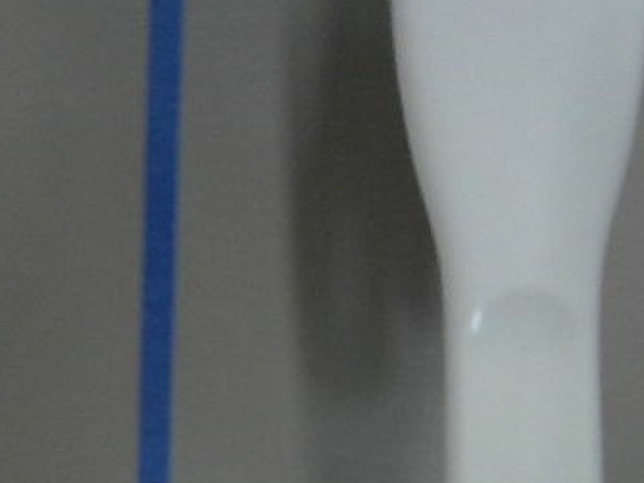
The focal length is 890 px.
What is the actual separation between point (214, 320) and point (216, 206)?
35 millimetres

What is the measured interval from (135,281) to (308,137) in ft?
0.23

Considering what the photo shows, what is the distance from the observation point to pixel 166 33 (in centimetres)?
27.5

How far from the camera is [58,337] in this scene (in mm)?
286

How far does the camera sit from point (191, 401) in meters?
0.29

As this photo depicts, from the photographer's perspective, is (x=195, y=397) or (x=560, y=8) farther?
(x=195, y=397)

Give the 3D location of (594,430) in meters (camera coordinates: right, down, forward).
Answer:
(0.038, 0.027, 0.121)

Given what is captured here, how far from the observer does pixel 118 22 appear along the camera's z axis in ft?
0.91

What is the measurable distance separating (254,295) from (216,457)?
0.05 metres

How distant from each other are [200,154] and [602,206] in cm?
17.6

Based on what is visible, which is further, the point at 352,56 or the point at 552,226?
the point at 352,56

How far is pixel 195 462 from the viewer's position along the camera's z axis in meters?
0.29

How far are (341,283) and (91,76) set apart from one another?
96 millimetres

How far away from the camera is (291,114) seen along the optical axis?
27.6cm

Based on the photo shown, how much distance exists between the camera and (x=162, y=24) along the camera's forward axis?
0.903 ft

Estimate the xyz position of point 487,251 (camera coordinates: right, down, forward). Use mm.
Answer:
(22, 1, 120)

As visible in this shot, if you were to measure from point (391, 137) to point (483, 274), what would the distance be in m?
0.16

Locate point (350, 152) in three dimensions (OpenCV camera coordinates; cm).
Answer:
(0.9, -2.7, 27.6)

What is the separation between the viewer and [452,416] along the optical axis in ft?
0.40

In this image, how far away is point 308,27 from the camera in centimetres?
27.3

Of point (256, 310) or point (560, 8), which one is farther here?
point (256, 310)
